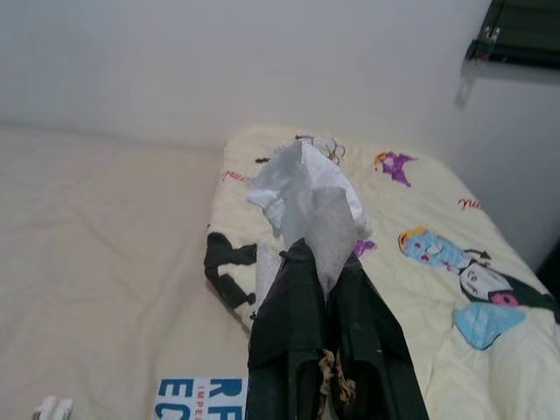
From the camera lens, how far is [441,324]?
1.622 ft

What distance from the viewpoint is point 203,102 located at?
37.52 inches

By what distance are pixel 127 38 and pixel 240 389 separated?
0.84m

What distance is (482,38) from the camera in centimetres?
86.3

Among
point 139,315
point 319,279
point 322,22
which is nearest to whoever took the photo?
point 319,279

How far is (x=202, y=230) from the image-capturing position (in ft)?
2.36

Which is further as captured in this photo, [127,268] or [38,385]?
[127,268]

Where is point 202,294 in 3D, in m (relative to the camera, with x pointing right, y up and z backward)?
(-0.128, -0.144, -0.582)

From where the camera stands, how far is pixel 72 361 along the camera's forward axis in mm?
467

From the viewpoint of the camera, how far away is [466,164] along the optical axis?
1050mm

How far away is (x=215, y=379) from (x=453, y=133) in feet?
2.95

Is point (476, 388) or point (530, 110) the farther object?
point (530, 110)

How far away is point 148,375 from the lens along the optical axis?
0.46 m

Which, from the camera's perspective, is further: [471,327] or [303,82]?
[303,82]

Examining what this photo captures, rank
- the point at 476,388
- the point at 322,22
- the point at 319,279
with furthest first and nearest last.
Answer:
the point at 322,22 > the point at 476,388 > the point at 319,279

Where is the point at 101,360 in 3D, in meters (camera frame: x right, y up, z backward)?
(-0.240, -0.205, -0.473)

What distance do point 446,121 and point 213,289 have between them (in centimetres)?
78.8

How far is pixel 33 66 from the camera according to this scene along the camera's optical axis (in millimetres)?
909

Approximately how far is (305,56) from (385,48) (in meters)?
0.20

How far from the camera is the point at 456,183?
90.7cm

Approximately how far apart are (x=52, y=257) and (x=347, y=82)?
77.2 centimetres

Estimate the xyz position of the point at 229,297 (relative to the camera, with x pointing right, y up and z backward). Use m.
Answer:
(-0.075, -0.134, -0.527)

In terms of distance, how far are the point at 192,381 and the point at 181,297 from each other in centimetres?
15.1
